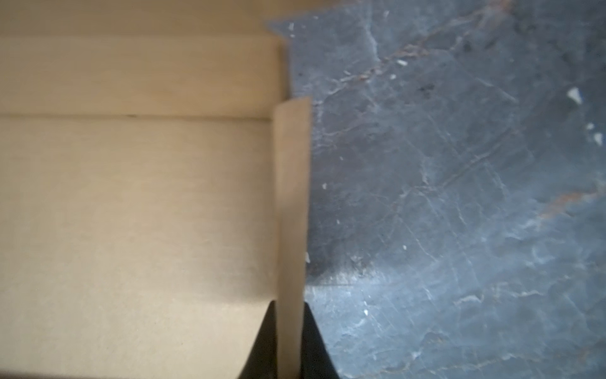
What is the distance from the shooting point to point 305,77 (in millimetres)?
106

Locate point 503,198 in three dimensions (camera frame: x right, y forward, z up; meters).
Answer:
(0.113, 0.112, -0.005)

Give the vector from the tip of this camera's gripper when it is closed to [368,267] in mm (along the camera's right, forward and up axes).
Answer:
(45, 25, 9)

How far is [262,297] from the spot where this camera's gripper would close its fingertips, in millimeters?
30

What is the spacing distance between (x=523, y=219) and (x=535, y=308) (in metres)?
0.050

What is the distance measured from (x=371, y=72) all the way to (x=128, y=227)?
142mm

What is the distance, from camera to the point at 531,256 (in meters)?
0.116

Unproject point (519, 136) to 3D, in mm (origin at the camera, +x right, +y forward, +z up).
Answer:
(117, 107, 25)

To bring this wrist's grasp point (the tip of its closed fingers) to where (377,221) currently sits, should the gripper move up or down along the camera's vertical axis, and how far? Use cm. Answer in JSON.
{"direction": "up", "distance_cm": 3.4}

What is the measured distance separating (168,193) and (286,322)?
0.261 ft

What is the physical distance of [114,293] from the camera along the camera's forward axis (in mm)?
114

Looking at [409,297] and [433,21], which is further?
[409,297]

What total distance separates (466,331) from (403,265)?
0.055m

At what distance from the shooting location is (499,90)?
0.104m

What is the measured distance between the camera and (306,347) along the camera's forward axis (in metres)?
0.066

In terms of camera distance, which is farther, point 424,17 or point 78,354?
point 78,354

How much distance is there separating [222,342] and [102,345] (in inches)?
2.65

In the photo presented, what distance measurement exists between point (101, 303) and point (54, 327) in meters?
0.034

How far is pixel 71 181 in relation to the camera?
10.5 centimetres

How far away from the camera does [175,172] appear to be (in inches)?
4.16

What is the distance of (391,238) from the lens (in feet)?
0.381

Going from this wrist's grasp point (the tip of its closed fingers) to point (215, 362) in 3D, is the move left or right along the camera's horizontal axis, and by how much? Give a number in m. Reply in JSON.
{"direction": "left", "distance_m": 0.042}

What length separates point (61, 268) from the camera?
112 millimetres

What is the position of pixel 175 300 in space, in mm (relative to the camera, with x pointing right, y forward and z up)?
(-62, 115, -57)
